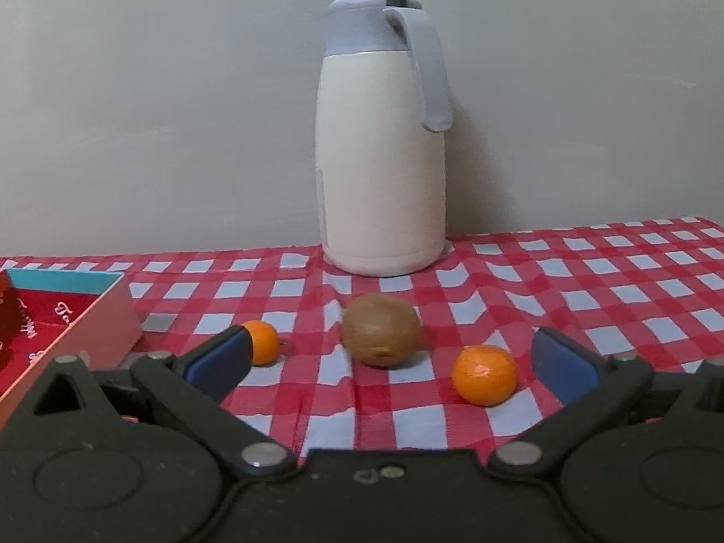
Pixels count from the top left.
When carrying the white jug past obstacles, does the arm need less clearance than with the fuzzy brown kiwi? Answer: no
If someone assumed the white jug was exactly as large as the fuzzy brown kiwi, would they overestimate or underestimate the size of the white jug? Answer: underestimate
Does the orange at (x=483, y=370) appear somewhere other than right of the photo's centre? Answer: no
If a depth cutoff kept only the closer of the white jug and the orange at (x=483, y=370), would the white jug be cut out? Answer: yes
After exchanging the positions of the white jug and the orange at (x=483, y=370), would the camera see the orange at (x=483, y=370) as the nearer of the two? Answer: no
